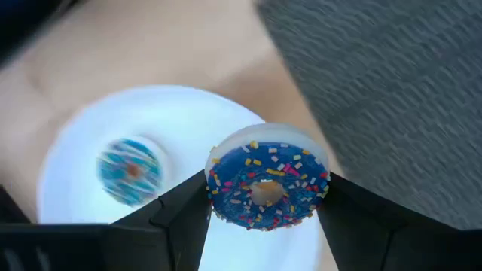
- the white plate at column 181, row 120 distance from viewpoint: 15.0 cm.
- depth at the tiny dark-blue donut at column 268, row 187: 9.0 cm.
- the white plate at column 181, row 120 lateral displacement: 4.8 cm to the left.
